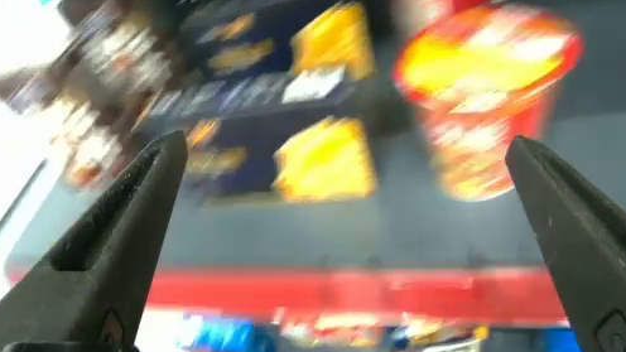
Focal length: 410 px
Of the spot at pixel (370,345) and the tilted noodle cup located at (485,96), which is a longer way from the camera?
The spot at pixel (370,345).

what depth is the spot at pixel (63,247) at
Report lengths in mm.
Approx. 81 millimeters.

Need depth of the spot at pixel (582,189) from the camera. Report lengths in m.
Approx. 0.097 meters.

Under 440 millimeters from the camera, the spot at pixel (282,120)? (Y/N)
Y.

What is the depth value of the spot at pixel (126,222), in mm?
Approx. 88 millimeters.

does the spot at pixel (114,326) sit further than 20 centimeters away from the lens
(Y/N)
N.

